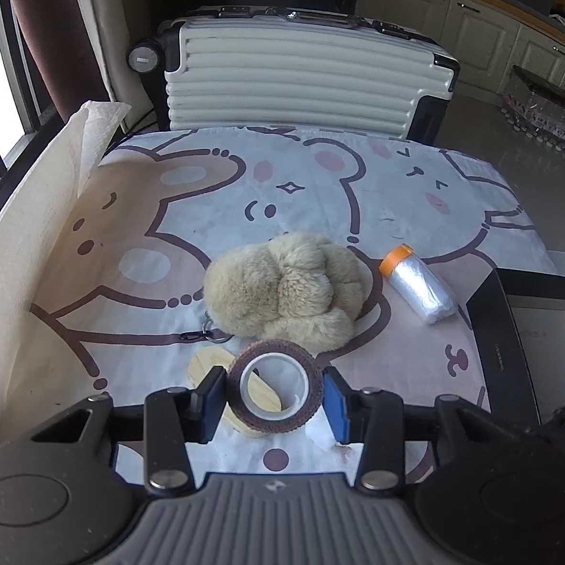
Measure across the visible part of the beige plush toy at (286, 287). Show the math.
Real span ≈ 14.9 cm
Edge pixels: (207, 269), (361, 304)
Span in the image = sqrt((361 - 207)^2 + (304 - 269)^2) = 158 px
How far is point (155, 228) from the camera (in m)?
0.421
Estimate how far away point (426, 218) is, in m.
0.461
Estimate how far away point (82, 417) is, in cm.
8.1
